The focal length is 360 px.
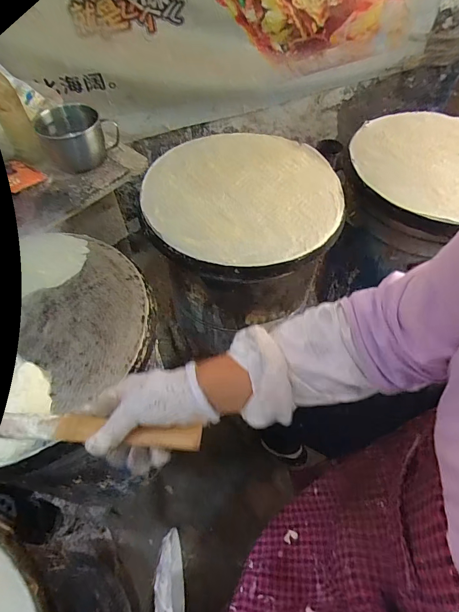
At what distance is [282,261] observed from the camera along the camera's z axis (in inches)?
23.91

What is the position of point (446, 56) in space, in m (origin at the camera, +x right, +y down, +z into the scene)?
(0.790, -0.907, 1.320)

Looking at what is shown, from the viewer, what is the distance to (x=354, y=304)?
0.383 m

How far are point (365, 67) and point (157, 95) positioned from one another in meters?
0.731

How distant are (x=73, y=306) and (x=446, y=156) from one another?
0.790m

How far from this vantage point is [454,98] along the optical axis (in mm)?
1445

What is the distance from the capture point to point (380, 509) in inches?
18.25

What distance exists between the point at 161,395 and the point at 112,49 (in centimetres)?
105.6

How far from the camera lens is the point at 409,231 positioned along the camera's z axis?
0.715 meters

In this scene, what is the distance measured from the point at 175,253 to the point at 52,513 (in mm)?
808

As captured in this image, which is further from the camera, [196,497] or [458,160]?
[196,497]

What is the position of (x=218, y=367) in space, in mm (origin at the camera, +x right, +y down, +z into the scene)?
(-12, 66, 394)

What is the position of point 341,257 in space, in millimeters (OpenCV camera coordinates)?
(284, -122, 916)

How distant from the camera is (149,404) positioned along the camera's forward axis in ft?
1.219

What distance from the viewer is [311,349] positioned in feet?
1.219

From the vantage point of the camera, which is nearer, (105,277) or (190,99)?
(105,277)

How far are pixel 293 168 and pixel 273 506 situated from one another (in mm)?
892

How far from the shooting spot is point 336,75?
124.5cm

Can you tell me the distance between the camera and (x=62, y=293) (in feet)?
1.799

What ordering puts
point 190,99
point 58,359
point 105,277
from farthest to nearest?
point 190,99
point 105,277
point 58,359

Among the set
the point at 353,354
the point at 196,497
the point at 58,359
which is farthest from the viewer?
the point at 196,497

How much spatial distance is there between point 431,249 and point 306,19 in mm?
853

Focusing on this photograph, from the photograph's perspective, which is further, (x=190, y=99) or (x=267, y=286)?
(x=190, y=99)
